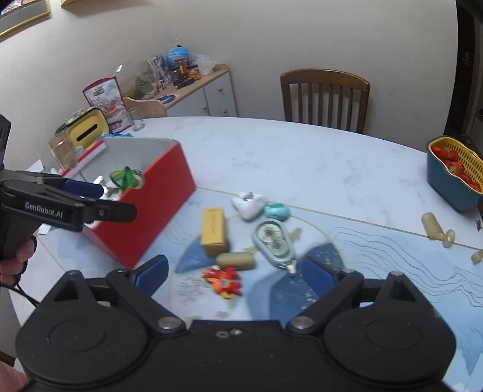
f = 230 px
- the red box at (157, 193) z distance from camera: 34.8 centimetres
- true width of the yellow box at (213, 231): 3.6 centimetres
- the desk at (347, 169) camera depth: 41.2 centimetres
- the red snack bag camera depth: 68.1 centimetres
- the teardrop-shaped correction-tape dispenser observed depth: 31.1 centimetres
